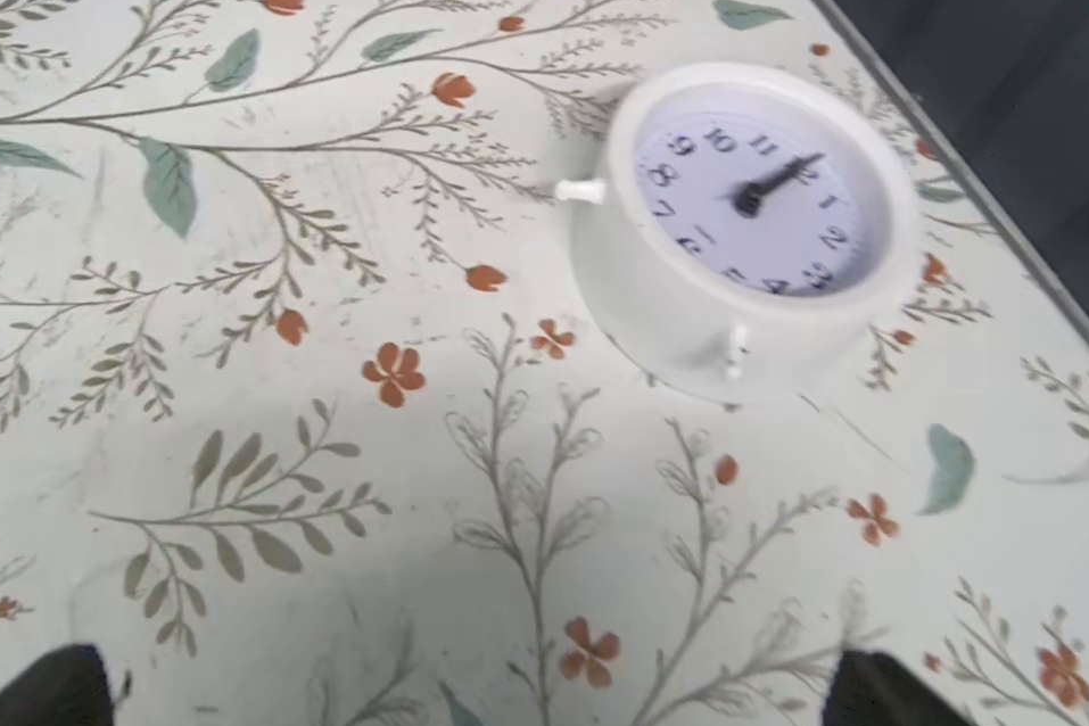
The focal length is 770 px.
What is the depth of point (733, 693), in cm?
17.2
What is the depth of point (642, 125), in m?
0.213
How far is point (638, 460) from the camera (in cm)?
20.0
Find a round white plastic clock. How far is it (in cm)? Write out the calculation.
Location: (748, 231)
Endpoints: (617, 108), (854, 345)
Size in the image = √((854 - 617)² + (345 - 108)²) = 335 px
Real size ≈ 8.4 cm
Depth = focal length × real size / size in the image = 770 × 8.4 / 335 = 19.3 cm
